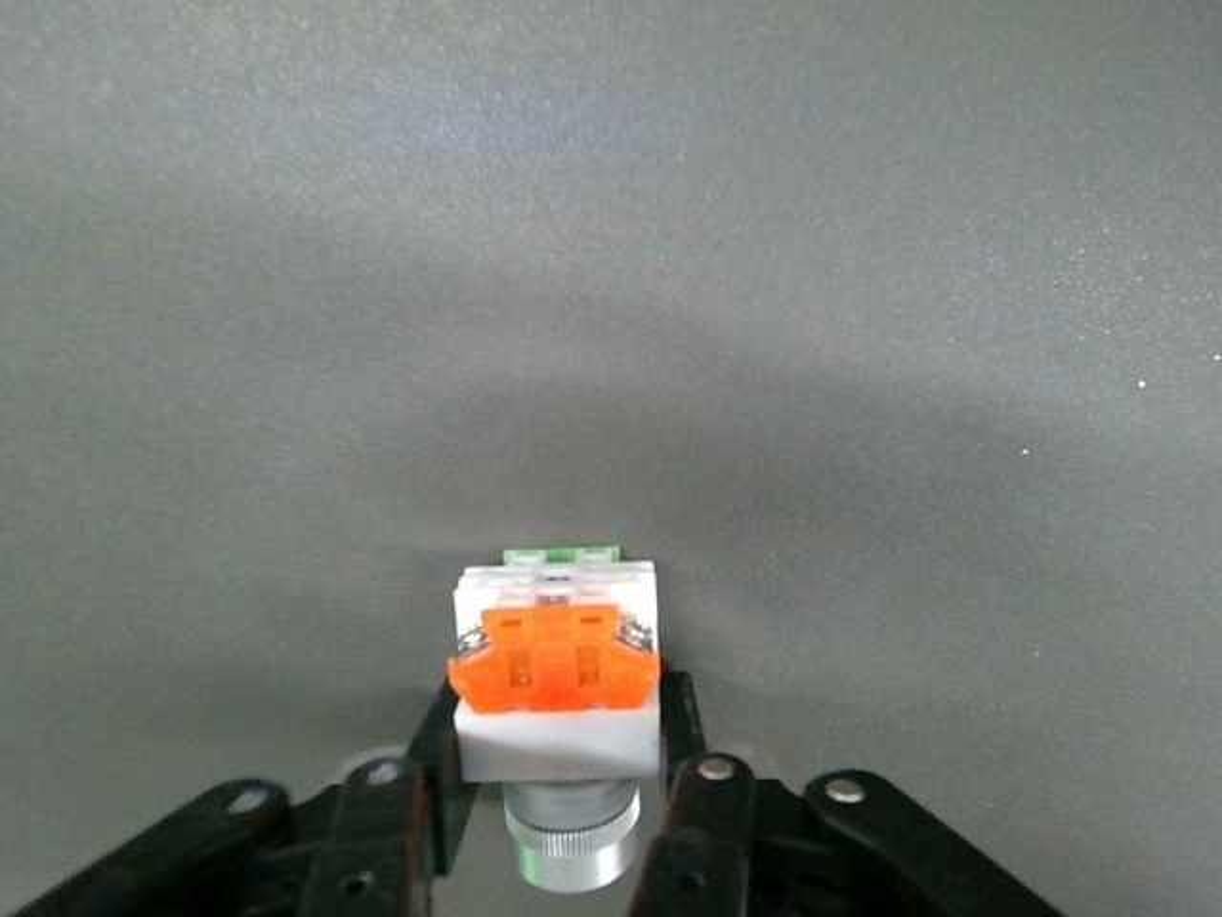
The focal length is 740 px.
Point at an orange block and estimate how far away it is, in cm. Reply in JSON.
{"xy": [554, 658], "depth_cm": 12.9}
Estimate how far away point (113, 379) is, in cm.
14.5
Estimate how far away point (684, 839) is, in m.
0.093
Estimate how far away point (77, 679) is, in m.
0.162
